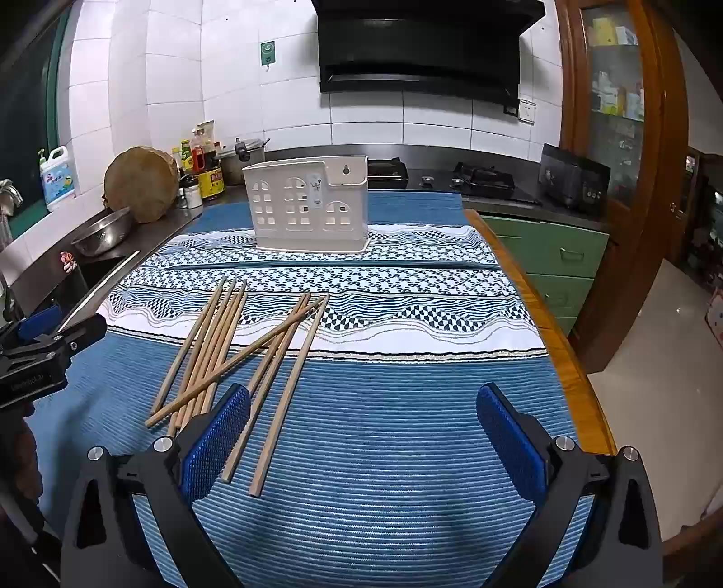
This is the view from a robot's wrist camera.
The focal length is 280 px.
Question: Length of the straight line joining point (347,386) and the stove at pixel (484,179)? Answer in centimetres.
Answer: about 102.9 cm

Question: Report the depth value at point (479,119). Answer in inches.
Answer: about 39.4 in

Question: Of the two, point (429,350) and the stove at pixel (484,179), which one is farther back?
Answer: the stove at pixel (484,179)

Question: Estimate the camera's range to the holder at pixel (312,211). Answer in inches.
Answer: about 15.3 in

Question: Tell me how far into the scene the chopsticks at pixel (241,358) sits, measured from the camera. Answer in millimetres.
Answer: about 255 mm

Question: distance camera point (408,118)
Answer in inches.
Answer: about 41.0 in

